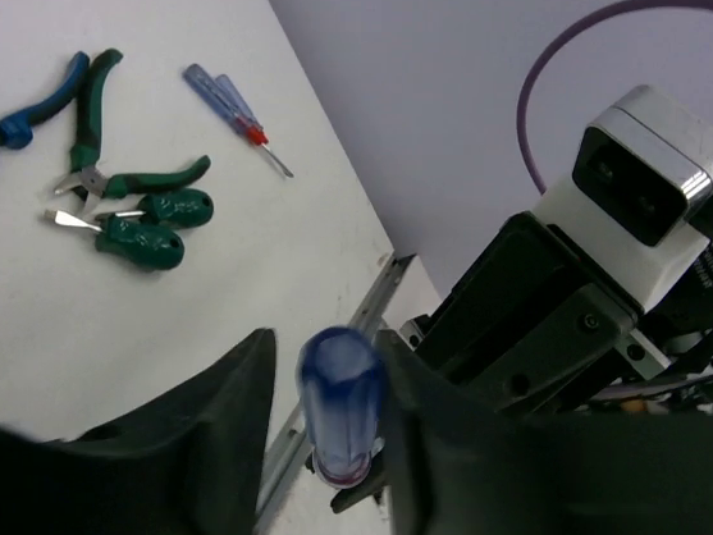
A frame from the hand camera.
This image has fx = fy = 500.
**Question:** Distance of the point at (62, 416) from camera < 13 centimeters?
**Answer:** No.

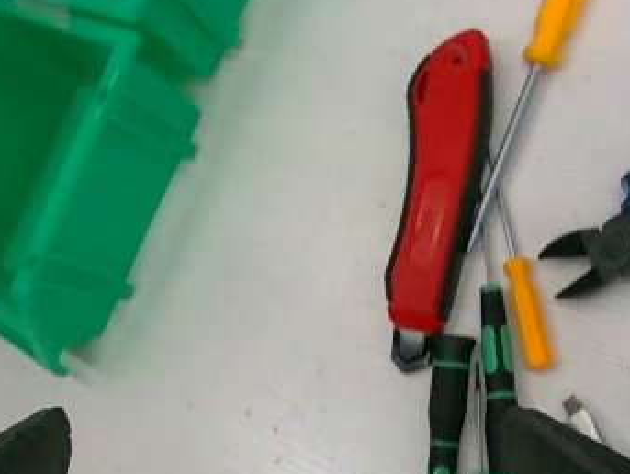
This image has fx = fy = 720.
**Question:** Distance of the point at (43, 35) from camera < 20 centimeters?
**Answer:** No.

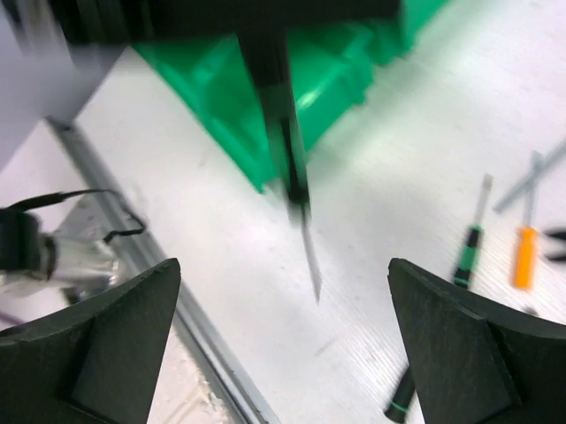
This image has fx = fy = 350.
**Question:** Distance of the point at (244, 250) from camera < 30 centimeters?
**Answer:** No.

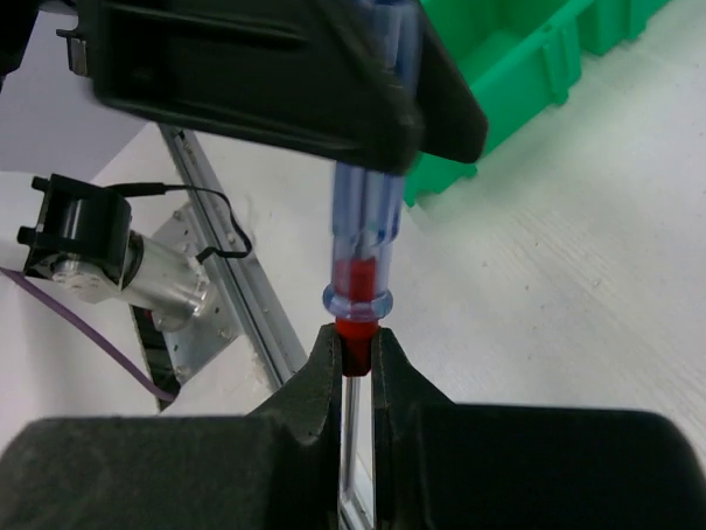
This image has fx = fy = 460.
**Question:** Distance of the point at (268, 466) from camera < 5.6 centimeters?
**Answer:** Yes.

